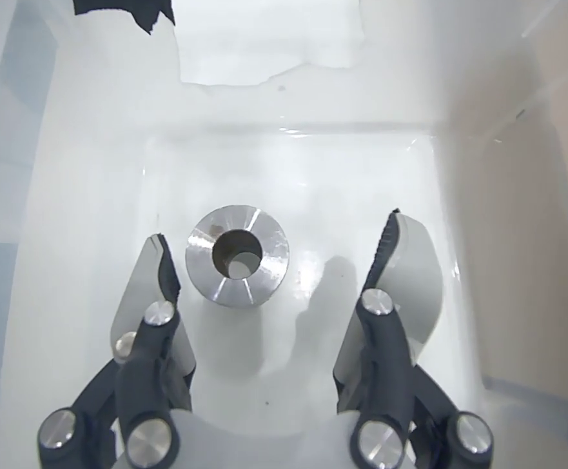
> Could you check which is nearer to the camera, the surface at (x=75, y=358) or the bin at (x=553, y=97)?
The bin at (x=553, y=97)
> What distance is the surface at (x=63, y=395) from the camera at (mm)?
138 mm
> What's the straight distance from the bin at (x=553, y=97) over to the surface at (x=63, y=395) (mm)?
242 mm
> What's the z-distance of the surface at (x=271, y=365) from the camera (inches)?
6.0 in
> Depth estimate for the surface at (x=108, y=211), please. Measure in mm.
161 mm
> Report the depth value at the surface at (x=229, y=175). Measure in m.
0.173 m
